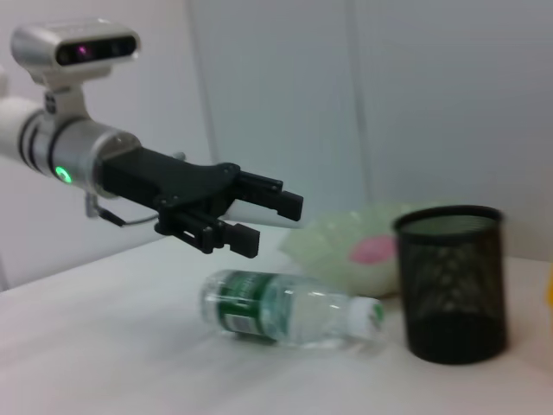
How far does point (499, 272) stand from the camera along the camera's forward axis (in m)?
0.39

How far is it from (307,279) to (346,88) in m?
0.33

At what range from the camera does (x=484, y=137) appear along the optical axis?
569 millimetres

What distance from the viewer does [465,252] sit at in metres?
0.37

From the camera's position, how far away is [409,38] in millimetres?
607

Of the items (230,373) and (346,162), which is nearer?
(230,373)

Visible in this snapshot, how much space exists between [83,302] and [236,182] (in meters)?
0.38

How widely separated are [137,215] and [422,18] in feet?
1.89

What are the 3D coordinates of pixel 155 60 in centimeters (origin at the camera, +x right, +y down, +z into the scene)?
(-22.1, -26.0, 92.0)

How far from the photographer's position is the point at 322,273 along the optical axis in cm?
53.5

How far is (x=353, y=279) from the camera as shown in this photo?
0.51 meters

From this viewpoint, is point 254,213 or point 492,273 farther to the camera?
point 254,213

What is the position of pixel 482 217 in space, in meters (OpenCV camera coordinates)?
(0.159, 0.007, 0.419)

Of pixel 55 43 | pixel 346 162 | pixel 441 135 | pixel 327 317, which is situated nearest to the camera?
pixel 55 43

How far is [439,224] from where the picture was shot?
441mm

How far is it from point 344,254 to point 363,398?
28.3 cm

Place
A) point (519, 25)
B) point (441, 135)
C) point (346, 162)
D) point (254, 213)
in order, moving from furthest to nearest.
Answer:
point (254, 213), point (346, 162), point (441, 135), point (519, 25)

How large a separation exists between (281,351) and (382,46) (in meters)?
0.39

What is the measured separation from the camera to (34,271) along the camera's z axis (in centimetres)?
82.2

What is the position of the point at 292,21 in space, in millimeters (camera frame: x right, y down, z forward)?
(14, -266, 747)

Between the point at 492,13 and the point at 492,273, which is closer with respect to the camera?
the point at 492,273

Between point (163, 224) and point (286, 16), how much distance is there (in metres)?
0.48

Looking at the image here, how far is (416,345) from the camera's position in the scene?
40.9 centimetres
